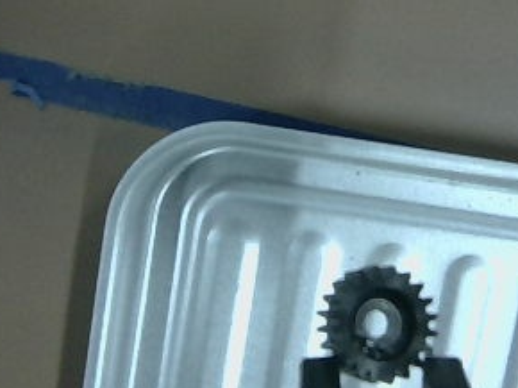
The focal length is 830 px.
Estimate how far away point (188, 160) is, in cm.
20.0
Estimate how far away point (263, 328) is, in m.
0.210
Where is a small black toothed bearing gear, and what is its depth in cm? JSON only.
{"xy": [377, 320], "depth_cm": 16.4}
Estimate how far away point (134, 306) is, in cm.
20.6
